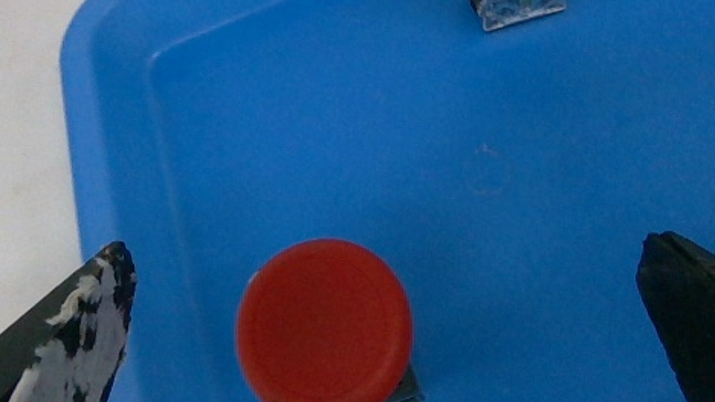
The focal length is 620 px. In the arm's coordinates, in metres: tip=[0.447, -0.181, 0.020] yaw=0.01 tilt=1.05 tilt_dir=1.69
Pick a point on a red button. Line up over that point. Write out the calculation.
Red button: pixel (326, 320)
Going straight down, the gripper lands at: (410, 302)
Error right in the picture ≈ -0.018 m
Error up in the picture ≈ -0.003 m
Picture right, in the arm's axes = (cos(yaw), sin(yaw)) = (cos(0.01), sin(0.01)) = (1.000, 0.010)
Picture up, in the arm's axes = (-sin(yaw), cos(yaw)) = (-0.010, 1.000)
Move = error right · picture right + error up · picture up = -0.018 · (1.000, 0.010) + (-0.003) · (-0.010, 1.000) = (-0.018, -0.003) m
Target = tip + move = (0.447, -0.181) + (-0.018, -0.003) = (0.429, -0.184) m
Distance to move = √((-0.018)² + (-0.003)²) = 0.018 m
Lined up already (within 0.02 m)? 0.018 < 0.02, so yes
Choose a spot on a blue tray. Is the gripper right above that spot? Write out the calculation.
Blue tray: pixel (291, 80)
Going straight down, the gripper lands at: (410, 302)
Error right in the picture ≈ -0.048 m
Error up in the picture ≈ 0.106 m
Picture right, in the arm's axes = (cos(yaw), sin(yaw)) = (cos(0.01), sin(0.01)) = (1.000, 0.010)
Picture up, in the arm's axes = (-sin(yaw), cos(yaw)) = (-0.010, 1.000)
Move = error right · picture right + error up · picture up = -0.048 · (1.000, 0.010) + 0.106 · (-0.010, 1.000) = (-0.049, 0.106) m
Target = tip + move = (0.447, -0.181) + (-0.049, 0.106) = (0.398, -0.075) m
Distance to move = √((-0.049)² + 0.106²) = 0.117 m
Lined up (within 0.02 m)? 0.117 ≥ 0.02, so no
